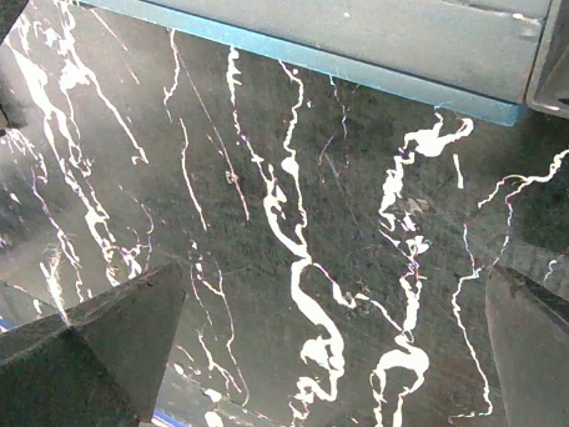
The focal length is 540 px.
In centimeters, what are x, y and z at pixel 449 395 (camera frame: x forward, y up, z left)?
(21.2, -7.4, -6.7)

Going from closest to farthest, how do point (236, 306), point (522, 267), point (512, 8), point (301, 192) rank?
point (512, 8)
point (522, 267)
point (301, 192)
point (236, 306)

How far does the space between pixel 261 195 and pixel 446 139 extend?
0.275 ft

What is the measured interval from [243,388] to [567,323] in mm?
245

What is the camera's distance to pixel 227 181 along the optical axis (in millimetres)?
223

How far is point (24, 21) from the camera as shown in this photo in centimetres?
24.5

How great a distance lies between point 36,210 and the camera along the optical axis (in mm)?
338

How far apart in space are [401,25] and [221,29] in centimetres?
4.5

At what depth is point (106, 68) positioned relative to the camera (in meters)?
0.229

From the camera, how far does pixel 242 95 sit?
0.633 ft

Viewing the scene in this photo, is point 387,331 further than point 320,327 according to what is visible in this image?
No

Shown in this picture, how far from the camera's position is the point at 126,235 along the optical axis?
0.293m

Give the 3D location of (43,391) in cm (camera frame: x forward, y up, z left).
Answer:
(8.8, -2.7, 3.7)

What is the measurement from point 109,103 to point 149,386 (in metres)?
0.146

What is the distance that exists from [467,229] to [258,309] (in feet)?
0.402

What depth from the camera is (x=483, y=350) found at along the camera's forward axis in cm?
18.9

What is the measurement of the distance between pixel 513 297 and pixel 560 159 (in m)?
0.045

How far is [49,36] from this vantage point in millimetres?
240

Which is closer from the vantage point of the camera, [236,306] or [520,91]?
[520,91]

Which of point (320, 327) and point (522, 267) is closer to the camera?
point (522, 267)

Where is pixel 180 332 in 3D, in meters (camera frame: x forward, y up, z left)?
(0.318, -0.068, 0.058)

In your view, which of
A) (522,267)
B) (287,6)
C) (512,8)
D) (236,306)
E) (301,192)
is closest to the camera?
(512,8)

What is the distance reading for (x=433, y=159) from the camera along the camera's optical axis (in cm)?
16.0
